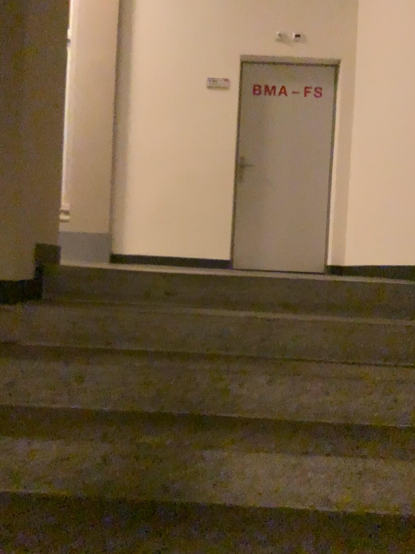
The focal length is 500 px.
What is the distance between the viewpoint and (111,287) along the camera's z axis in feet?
7.71

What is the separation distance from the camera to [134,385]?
1735 mm

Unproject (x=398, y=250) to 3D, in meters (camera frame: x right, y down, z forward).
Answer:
(1.30, -0.18, 3.40)

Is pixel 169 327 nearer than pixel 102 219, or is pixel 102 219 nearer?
pixel 169 327

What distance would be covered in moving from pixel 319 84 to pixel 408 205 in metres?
2.11

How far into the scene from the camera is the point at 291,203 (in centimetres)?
484

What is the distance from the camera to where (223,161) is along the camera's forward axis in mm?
4717

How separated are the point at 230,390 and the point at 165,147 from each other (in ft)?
11.3

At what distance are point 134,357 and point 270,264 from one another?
122 inches

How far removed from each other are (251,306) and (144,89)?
10.5ft

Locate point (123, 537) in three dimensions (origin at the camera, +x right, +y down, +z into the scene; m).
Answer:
(-0.21, 0.64, 1.24)

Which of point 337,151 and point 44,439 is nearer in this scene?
point 44,439

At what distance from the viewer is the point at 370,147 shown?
13.2ft

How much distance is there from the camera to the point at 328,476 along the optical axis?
145 cm

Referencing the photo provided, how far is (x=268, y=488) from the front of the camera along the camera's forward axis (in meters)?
1.44

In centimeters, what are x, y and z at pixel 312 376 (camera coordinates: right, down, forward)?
(37, 35, 176)

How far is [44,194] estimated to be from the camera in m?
2.21

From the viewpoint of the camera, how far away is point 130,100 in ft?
15.4

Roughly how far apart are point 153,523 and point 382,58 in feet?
12.2

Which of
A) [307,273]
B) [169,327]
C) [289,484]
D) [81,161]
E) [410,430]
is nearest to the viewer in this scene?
[289,484]

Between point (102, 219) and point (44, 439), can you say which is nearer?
point (44, 439)

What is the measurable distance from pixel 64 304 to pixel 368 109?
314cm

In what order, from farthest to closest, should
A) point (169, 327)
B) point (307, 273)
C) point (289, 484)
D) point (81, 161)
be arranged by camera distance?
point (81, 161) → point (307, 273) → point (169, 327) → point (289, 484)
